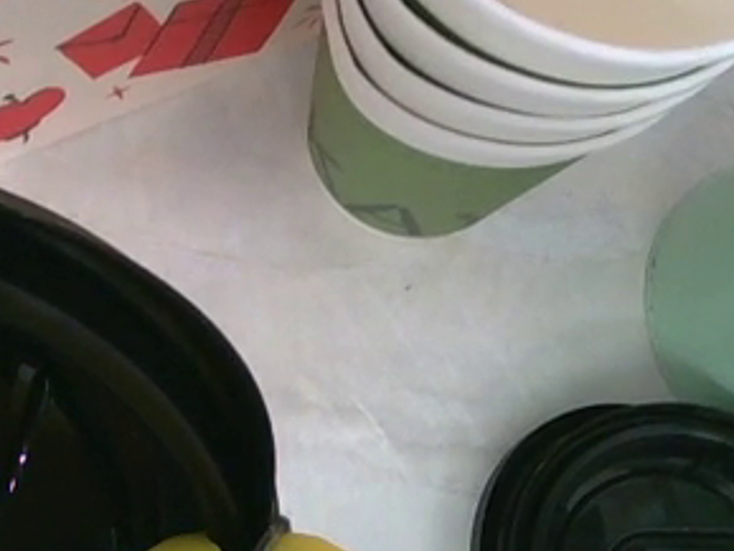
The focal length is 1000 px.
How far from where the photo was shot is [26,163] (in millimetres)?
299

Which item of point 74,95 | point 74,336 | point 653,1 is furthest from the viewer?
point 74,95

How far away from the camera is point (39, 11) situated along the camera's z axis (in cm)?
22.6

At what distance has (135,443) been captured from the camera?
0.330ft

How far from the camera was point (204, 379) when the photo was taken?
9.5cm

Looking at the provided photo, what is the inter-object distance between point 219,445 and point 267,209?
0.22 meters

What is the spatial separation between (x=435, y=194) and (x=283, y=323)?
0.07m

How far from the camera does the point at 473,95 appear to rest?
7.70 inches

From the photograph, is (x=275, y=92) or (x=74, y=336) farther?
(x=275, y=92)

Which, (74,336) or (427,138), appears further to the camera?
(427,138)

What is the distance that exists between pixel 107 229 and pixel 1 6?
96 mm

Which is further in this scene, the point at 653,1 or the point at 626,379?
the point at 626,379

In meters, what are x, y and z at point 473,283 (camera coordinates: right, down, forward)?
(0.032, 0.002, 0.319)

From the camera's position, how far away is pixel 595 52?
0.549ft

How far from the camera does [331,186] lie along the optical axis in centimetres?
29.6

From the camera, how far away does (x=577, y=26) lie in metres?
0.17

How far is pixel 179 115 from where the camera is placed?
31.3cm

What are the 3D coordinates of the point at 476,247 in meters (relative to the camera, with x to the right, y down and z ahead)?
(0.033, -0.009, 0.322)

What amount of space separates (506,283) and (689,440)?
0.231ft

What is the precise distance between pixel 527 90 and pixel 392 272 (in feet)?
0.45

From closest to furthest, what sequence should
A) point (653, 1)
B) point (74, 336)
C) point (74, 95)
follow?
point (74, 336), point (653, 1), point (74, 95)

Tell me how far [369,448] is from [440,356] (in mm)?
36

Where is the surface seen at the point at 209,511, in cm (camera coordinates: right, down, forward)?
(-1.5, 2.2, 9.3)
